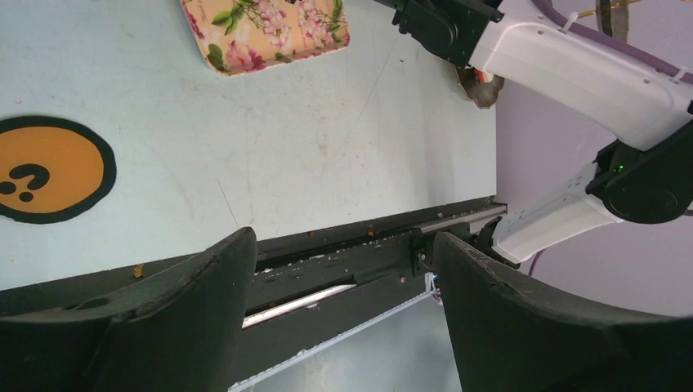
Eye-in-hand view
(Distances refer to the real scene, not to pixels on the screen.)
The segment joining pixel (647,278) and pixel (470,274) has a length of 32.8 inches.
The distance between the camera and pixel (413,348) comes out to 24.6 inches.
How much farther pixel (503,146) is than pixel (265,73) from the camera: 18.9 inches.
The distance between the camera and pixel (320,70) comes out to 18.0 inches.
